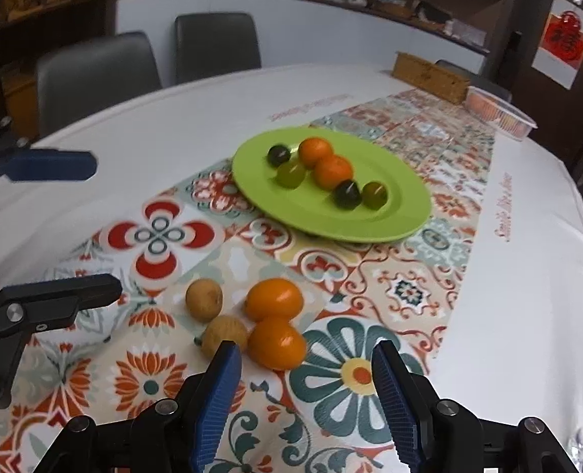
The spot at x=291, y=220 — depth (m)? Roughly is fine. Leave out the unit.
0.26
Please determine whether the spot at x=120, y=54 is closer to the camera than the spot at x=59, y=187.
No.
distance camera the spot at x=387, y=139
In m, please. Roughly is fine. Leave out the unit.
0.48
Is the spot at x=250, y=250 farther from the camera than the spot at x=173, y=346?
Yes.
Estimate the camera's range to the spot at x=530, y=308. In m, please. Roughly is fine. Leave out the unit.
0.25
